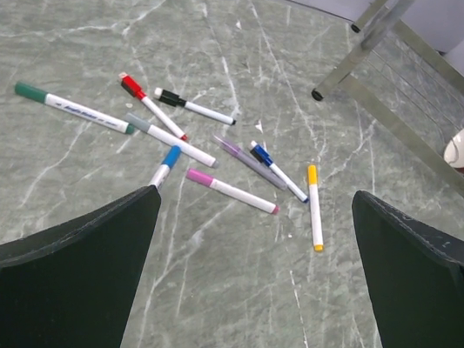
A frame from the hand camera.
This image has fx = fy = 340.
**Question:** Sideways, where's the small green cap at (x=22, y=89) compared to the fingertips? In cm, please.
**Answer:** Should be 25.5 cm left.

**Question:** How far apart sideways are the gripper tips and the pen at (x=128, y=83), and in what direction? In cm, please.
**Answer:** About 16.6 cm left, I think.

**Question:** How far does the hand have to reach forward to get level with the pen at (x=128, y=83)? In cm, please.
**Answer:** 24.5 cm in the pointing direction.

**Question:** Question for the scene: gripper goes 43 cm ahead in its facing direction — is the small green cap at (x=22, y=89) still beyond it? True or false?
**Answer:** false

